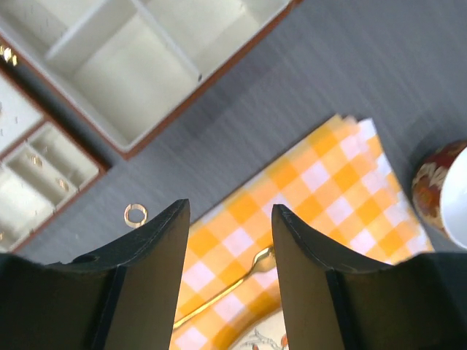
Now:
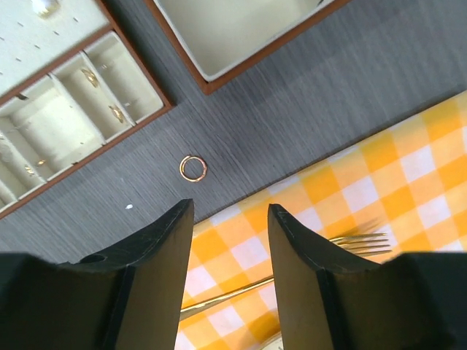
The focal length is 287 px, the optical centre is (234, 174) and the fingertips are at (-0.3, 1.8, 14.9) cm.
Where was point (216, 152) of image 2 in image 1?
[152, 197]
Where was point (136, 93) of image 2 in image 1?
[75, 164]
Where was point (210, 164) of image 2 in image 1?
[149, 208]
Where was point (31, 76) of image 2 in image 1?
out of view
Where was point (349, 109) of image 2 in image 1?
[252, 145]
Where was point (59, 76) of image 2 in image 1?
[8, 163]
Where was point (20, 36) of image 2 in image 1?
out of view
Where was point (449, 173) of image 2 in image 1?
[342, 178]
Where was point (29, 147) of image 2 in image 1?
out of view
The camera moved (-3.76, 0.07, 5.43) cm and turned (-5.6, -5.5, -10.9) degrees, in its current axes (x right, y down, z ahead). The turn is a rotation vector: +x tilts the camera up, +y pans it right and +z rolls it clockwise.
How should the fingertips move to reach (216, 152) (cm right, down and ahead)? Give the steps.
Same point in image 1: (152, 197)
Lens distortion: small
Corrected for the turn = (152, 197) rotated by (5.6, 5.5, 10.9) degrees = (181, 156)
Shift in x = 181 - 216 = -35 px
Pixels from centre = 181 - 234 = -53 px
Depth = (focal length * move right - pixels from centre * move ahead) / shift = (287 * (-3.76) - (-53) * 5.43) / (-35) = (-1079.12 - (-287.79)) / (-35) = -791.33 / (-35) = 22.6 cm
Right of the camera = (x - centre x) * depth / focal length = (216 - 234) * 22.6 / 287 = -1.4 cm
Down from the camera = (y - centre y) * depth / focal length = (152 - 174) * 22.6 / 287 = -1.7 cm
From the fingertips = (right, down, depth) - fingertips = (-1.4, -1.7, 22.6) - (-0.3, 1.8, 14.9) = (-1.1, -3.5, 7.7) cm
Between the fingers? no
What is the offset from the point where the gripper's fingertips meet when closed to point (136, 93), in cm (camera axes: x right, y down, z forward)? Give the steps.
Same point in image 1: (75, 164)
Lens distortion: small
Corrected for the turn = (75, 164) rotated by (5.6, 5.5, 10.9) degrees = (115, 111)
Shift in x = 115 - 136 = -21 px
Pixels from centre = 115 - 234 = -119 px
Depth = (focal length * move right - pixels from centre * move ahead) / shift = (287 * (-3.76) - (-119) * 5.43) / (-21) = (-1079.12 - (-646.17)) / (-21) = -432.95 / (-21) = 20.6 cm
Right of the camera = (x - centre x) * depth / focal length = (136 - 234) * 20.6 / 287 = -7.0 cm
Down from the camera = (y - centre y) * depth / focal length = (93 - 174) * 20.6 / 287 = -5.8 cm
From the fingertips = (right, down, depth) - fingertips = (-7.0, -5.8, 20.6) - (-0.3, 1.8, 14.9) = (-6.7, -7.6, 5.7) cm
Between the fingers? no
